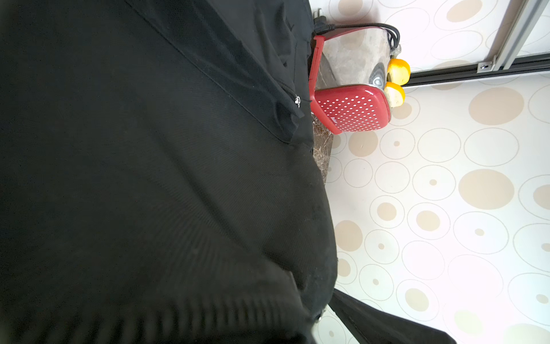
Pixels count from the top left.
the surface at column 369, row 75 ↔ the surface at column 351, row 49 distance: 8.1 cm
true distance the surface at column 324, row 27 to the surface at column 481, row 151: 56.5 cm
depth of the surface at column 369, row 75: 45.0 cm
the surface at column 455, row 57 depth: 56.9 cm
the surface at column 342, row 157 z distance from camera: 79.6 cm
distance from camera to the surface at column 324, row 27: 52.3 cm
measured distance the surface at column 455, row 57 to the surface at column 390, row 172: 36.4 cm
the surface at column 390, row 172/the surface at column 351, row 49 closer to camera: the surface at column 351, row 49
